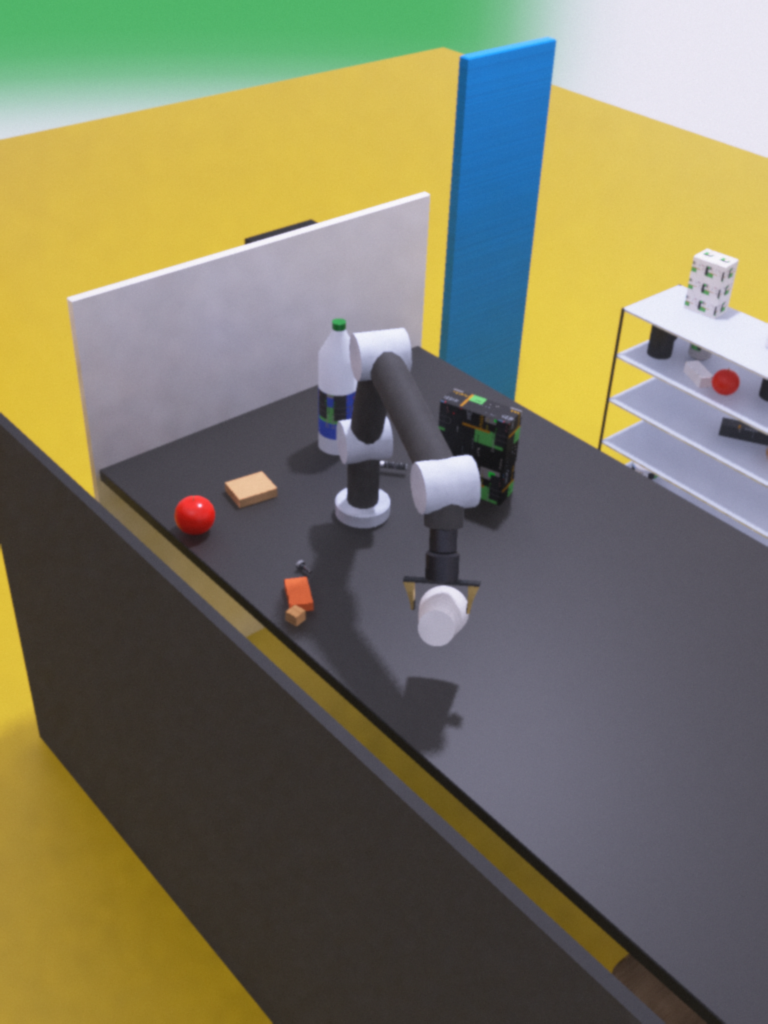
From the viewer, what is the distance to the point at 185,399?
262.1 centimetres

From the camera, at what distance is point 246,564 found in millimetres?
2309

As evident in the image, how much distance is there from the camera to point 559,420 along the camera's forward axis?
13.489 feet

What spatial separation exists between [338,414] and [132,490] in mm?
474

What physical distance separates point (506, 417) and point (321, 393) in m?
0.426

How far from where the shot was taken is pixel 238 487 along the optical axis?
2479 mm

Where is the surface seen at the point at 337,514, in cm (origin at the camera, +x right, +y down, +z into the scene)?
(-9.7, 0.5, 243.0)

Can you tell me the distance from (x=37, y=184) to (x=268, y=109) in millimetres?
1628

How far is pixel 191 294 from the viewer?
2493 millimetres

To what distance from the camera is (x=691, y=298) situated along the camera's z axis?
10.469 feet

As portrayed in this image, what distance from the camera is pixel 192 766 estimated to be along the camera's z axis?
2.086 meters

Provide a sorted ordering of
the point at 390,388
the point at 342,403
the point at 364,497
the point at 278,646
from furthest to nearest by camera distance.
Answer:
the point at 278,646, the point at 342,403, the point at 364,497, the point at 390,388

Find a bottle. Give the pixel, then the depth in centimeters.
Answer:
[334,386], 252.7 centimeters

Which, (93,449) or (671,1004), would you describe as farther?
(93,449)

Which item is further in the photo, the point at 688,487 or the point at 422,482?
the point at 688,487

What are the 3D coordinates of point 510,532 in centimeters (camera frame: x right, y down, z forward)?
(26.2, 4.2, 242.2)

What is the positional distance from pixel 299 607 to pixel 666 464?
5.170 feet

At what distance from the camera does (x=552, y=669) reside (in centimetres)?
209.9
